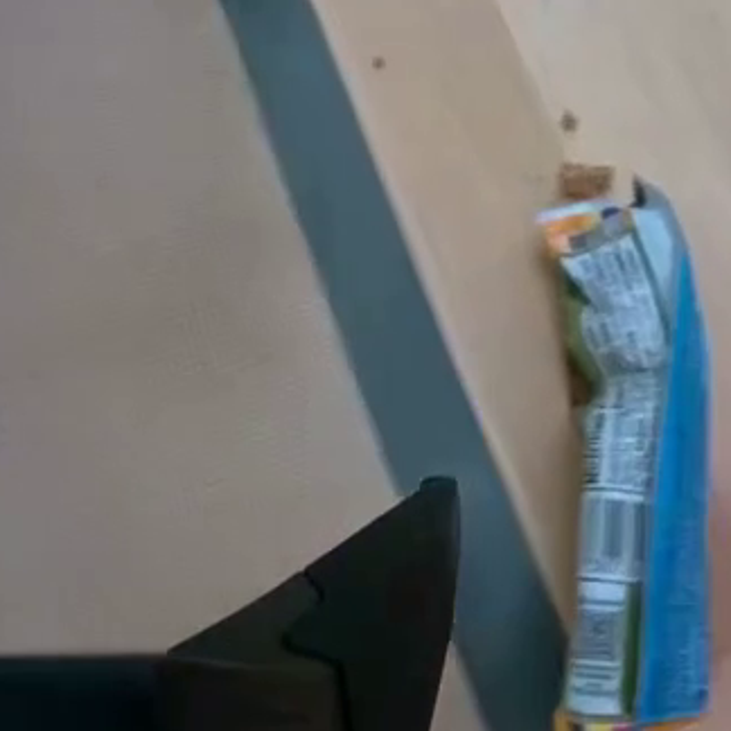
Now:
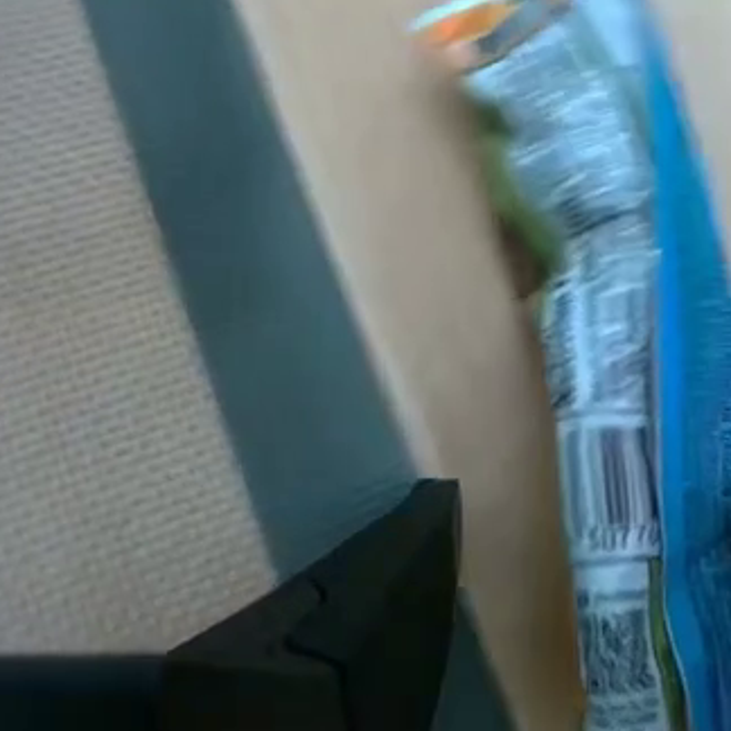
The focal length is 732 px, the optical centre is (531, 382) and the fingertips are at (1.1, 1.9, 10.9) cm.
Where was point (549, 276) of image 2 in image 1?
[594, 397]
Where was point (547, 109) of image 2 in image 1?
[611, 294]
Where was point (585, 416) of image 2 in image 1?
[603, 490]
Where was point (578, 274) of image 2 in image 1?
[612, 401]
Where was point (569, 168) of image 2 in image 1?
[619, 333]
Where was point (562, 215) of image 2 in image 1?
[609, 361]
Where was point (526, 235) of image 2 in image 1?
[583, 366]
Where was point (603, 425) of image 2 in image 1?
[614, 497]
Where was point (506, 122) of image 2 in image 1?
[584, 295]
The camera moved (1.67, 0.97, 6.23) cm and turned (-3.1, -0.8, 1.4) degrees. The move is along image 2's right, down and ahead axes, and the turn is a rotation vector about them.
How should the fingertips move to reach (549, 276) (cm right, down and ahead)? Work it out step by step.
Match in image 1: (594, 397)
Lens distortion: small
With the camera's turn undone = (594, 397) rotated by (3.1, 0.8, -1.4) degrees = (604, 356)
Parallax in y = 356 − 276 = 80 px
Pixels from centre = 356 − 382 = -26 px
Depth = (focal length × move down − pixels from centre × move ahead) / parallax = (732 × 0.97 − (-26) × 6.23) / 80 = (710.04 − (-161.98)) / 80 = 872.02 / 80 = 10.9 cm
Right of the camera = (x − centre x) × depth / focal length = (549 − 531) × 10.9 / 732 = 0.3 cm
Down from the camera = (y − centre y) × depth / focal length = (276 − 382) × 10.9 / 732 = -1.6 cm
Offset = (right, down, depth) − fingertips = (0.3, -1.6, 10.9) − (1.1, 1.9, 10.9) = (-0.8, -3.5, 0.0) cm
Would the fingertips close on that exact spot? no
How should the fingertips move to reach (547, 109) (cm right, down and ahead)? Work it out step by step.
Match in image 1: (611, 294)
Lens distortion: small
With the camera's turn undone = (611, 294) rotated by (3.1, 0.8, -1.4) degrees = (619, 251)
Parallax in y = 251 − 109 = 142 px
Pixels from centre = 251 − 382 = -131 px
Depth = (focal length × move down − pixels from centre × move ahead) / parallax = (732 × 0.97 − (-131) × 6.23) / 142 = (710.04 − (-816.13)) / 142 = 1526.17 / 142 = 10.7 cm
Right of the camera = (x − centre x) × depth / focal length = (547 − 531) × 10.7 / 732 = 0.2 cm
Down from the camera = (y − centre y) × depth / focal length = (109 − 382) × 10.7 / 732 = -4.0 cm
Offset = (right, down, depth) − fingertips = (0.2, -4.0, 10.7) − (1.1, 1.9, 10.9) = (-0.9, -5.9, -0.2) cm
Would the fingertips close on that exact spot? no
